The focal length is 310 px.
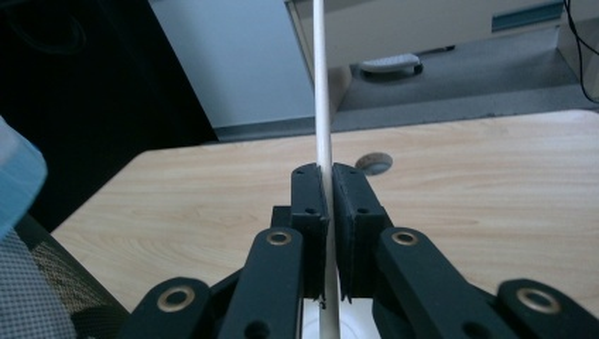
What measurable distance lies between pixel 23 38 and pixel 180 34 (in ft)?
2.19

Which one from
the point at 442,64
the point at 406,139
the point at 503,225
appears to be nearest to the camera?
the point at 503,225

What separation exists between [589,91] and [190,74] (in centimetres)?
193.2

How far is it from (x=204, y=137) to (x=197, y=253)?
4.953ft

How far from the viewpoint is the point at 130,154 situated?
5.351 feet

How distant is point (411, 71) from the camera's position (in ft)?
6.36

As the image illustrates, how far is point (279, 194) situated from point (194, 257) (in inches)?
5.34

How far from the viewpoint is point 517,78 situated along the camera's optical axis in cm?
152.0

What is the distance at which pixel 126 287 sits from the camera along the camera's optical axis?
0.38 m

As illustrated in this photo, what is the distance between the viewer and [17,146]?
7.79 inches

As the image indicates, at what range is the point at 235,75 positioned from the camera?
5.681 feet

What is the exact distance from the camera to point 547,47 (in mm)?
1655

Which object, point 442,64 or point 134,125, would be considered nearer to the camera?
point 134,125

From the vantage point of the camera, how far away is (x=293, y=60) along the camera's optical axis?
156.5 centimetres

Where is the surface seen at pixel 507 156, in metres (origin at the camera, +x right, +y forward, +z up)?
(0.237, 0.346, 0.015)

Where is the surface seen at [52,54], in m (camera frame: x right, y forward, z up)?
(-1.051, 1.303, 0.492)

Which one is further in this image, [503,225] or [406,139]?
[406,139]
